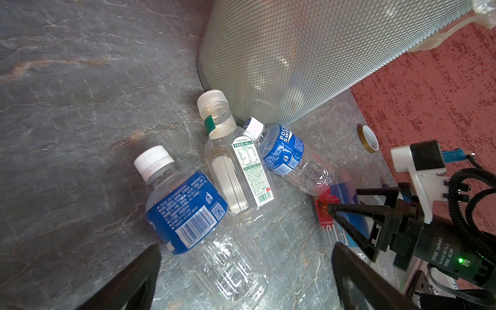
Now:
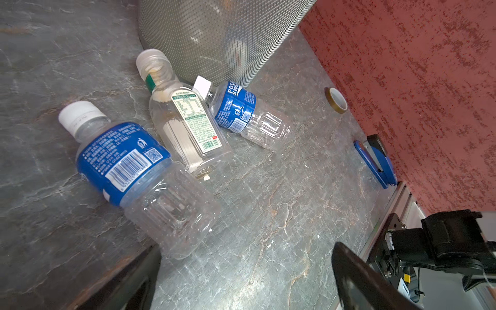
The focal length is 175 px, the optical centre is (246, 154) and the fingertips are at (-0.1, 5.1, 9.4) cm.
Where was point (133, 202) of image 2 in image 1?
[195, 258]
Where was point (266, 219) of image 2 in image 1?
[299, 269]
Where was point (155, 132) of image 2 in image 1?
[206, 169]
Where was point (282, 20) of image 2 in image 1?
[344, 77]
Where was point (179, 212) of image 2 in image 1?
[235, 274]
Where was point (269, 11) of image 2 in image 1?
[333, 67]
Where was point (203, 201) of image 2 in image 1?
[258, 264]
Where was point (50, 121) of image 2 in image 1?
[119, 154]
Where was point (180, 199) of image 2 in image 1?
[238, 260]
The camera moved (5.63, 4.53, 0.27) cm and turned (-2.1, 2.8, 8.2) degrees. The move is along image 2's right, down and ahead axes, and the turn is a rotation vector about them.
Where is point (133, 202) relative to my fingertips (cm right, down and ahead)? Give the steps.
Same point in image 1: (195, 258)
Lens distortion: small
Corrected for the turn = (195, 258) rotated by (2.1, -2.8, -8.2) degrees = (202, 258)
Parallax in x = 202 - 133 = 69 px
Pixels from centre = 202 - 246 = -44 px
Depth = (focal length * move right - pixels from centre * move ahead) / parallax = (175 * 5.63 - (-44) * 0.27) / 69 = (985.25 - (-11.88)) / 69 = 997.13 / 69 = 14.5 cm
Right of the camera ~ -9.4 cm
Down from the camera ~ 3.7 cm
Offset = (right, down, depth) - fingertips = (-9.4, 3.7, 14.5) - (-0.1, 5.1, 9.4) = (-9.3, -1.4, 5.1) cm
Between the fingers? no
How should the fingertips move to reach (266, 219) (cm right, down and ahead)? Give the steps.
Same point in image 1: (299, 269)
Lens distortion: small
Corrected for the turn = (299, 269) rotated by (2.1, -2.8, -8.2) degrees = (304, 251)
Parallax in x = 304 - 266 = 38 px
Pixels from centre = 304 - 246 = 58 px
Depth = (focal length * move right - pixels from centre * move ahead) / parallax = (175 * 5.63 - 58 * 0.27) / 38 = (985.25 - 15.66) / 38 = 969.59 / 38 = 25.5 cm
Right of the camera ~ 3.0 cm
Down from the camera ~ 8.9 cm
Offset = (right, down, depth) - fingertips = (3.0, 8.9, 25.5) - (-0.1, 5.1, 9.4) = (3.1, 3.8, 16.1) cm
Between the fingers? no
